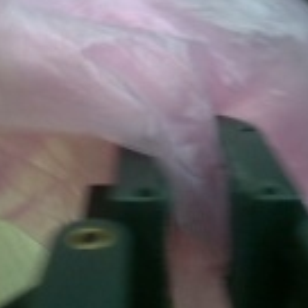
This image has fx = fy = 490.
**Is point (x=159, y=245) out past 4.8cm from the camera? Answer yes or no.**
yes

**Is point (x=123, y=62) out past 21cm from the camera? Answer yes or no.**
no

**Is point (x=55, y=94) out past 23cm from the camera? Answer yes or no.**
no

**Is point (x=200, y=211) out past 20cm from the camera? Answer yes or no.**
no

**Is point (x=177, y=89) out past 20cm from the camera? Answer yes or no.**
no

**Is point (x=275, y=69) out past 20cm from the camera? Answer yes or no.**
no

